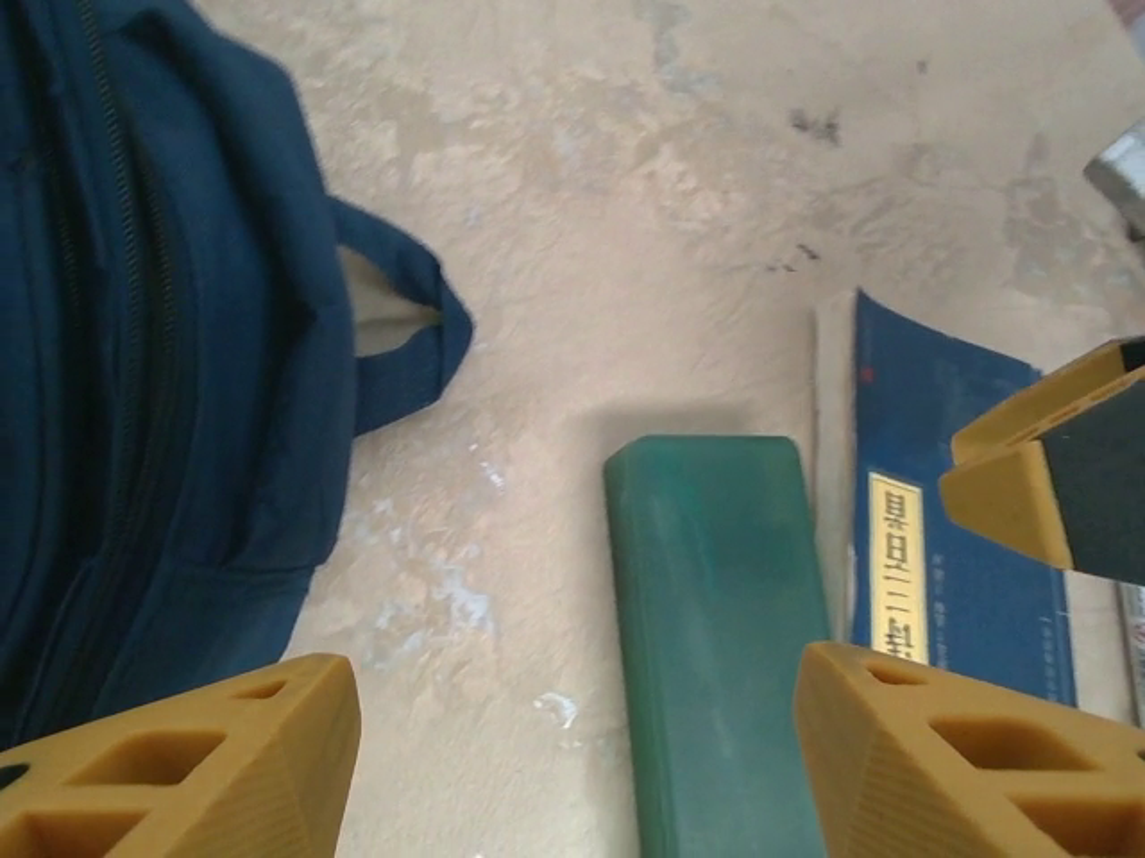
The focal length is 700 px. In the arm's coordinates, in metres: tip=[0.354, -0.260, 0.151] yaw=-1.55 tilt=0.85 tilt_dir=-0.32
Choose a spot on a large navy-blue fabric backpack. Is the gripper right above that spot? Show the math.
Large navy-blue fabric backpack: at (188, 394)
Where the gripper would land: (423, 678)
Error right in the picture ~ -0.066 m
Error up in the picture ~ 0.059 m
Picture right, in the arm's axes = (cos(yaw), sin(yaw)) = (cos(-1.55), sin(-1.55)) = (0.021, -1.000)
Picture up, in the arm's axes = (-sin(yaw), cos(yaw)) = (1.000, 0.021)
Move = error right * picture right + error up * picture up = -0.066 * (0.021, -1.000) + 0.059 * (1.000, 0.021) = (0.058, 0.067) m
Target = tip + move = (0.354, -0.260) + (0.058, 0.067) = (0.412, -0.193) m
Distance to move = sqrt(0.058**2 + 0.067**2) = 0.089 m
Lined up (within 0.02 m)? 0.089 >= 0.02, so no
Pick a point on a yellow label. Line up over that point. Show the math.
Yellow label: at (897, 501)
Where the gripper would land: (423, 678)
Error right in the picture ~ 0.182 m
Error up in the picture ~ 0.066 m
Picture right, in the arm's axes = (cos(yaw), sin(yaw)) = (cos(-1.55), sin(-1.55)) = (0.021, -1.000)
Picture up, in the arm's axes = (-sin(yaw), cos(yaw)) = (1.000, 0.021)
Move = error right * picture right + error up * picture up = 0.182 * (0.021, -1.000) + 0.066 * (1.000, 0.021) = (0.070, -0.181) m
Target = tip + move = (0.354, -0.260) + (0.070, -0.181) = (0.424, -0.441) m
Distance to move = sqrt(0.070**2 + (-0.181)**2) = 0.194 m
Lined up already (within 0.02 m)? 0.194 >= 0.02, so no
